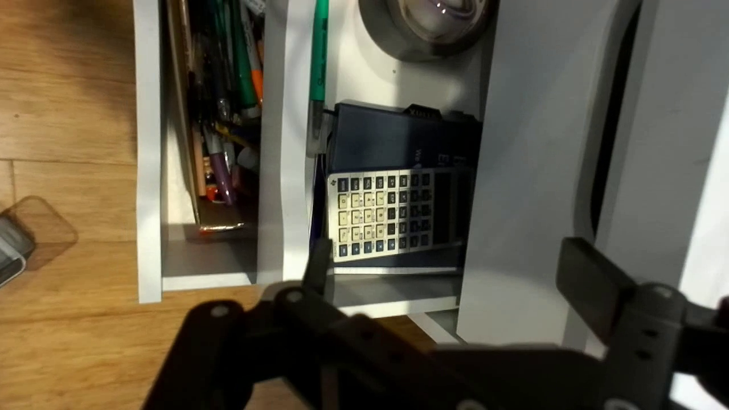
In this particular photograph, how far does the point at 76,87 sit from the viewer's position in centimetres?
67.3

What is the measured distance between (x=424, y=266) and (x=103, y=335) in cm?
68.4

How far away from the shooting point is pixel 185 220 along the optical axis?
1.474 feet

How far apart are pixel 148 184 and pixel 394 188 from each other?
192mm

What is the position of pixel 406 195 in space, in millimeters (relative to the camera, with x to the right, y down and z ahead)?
(32, -10, 341)

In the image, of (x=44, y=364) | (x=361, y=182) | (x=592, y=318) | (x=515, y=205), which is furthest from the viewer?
(x=44, y=364)

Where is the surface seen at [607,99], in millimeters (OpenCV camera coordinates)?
(119, -54, 207)

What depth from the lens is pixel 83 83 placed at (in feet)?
2.22

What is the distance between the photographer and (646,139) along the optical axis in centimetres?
17.1

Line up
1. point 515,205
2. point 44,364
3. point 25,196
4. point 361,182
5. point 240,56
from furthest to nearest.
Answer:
point 44,364 → point 25,196 → point 240,56 → point 361,182 → point 515,205

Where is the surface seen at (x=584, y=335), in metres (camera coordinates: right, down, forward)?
(0.107, 0.063, 0.207)

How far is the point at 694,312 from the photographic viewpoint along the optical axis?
114 mm

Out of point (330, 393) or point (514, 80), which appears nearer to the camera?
point (330, 393)

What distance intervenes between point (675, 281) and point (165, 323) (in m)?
0.84

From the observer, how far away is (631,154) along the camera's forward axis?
0.18 m

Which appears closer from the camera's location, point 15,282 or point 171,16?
point 171,16

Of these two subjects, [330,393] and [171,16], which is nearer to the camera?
[330,393]

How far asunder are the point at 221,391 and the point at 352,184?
0.796 feet

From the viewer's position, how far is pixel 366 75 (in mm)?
347

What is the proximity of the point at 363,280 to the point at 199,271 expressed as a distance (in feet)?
0.47

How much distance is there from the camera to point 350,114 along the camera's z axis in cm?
32.3

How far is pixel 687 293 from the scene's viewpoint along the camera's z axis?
161mm

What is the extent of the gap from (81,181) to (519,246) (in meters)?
0.73
